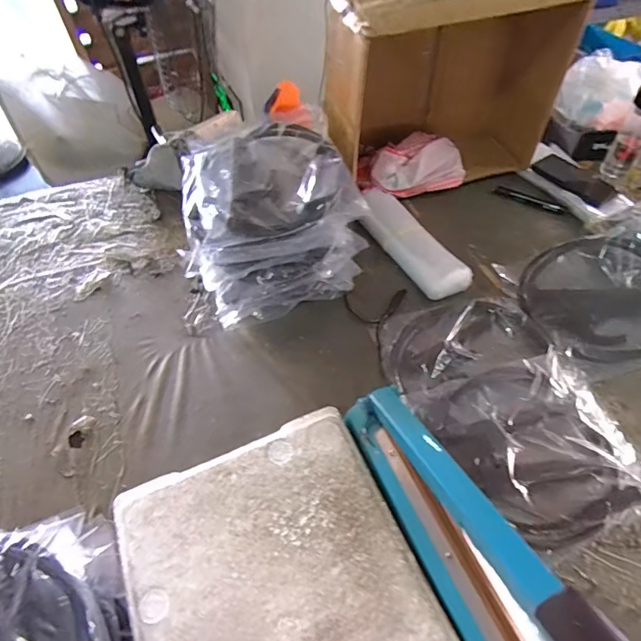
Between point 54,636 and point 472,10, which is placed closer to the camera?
point 54,636

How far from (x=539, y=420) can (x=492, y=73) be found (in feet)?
2.302

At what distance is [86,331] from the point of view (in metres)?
0.742

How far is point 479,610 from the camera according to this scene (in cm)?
43.4

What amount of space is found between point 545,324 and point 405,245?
0.265m

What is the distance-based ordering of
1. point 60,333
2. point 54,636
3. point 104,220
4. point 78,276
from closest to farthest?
1. point 54,636
2. point 60,333
3. point 78,276
4. point 104,220

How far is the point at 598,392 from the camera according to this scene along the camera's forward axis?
0.649m

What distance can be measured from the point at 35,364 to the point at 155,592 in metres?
0.430

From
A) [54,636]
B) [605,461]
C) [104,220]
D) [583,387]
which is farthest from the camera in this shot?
[104,220]

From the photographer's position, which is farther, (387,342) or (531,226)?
(531,226)

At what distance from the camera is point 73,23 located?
1.469m

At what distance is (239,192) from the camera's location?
65.7 centimetres

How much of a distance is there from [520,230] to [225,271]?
0.584 meters

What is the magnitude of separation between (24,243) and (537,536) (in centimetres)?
96.7

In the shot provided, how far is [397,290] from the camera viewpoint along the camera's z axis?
77.3cm

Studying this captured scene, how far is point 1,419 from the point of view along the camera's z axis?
2.141 ft

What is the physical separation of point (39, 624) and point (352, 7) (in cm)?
85.2

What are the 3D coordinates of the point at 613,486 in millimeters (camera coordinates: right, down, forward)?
(370, 210, 566)

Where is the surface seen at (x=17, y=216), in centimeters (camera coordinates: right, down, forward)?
(-60.2, -20.7, 89.2)

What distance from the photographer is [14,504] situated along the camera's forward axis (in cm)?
58.0

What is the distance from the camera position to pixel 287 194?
2.196ft

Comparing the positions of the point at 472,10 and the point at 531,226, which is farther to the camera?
the point at 531,226

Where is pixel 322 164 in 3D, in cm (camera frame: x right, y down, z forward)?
(0.3, -25.0, 71.6)
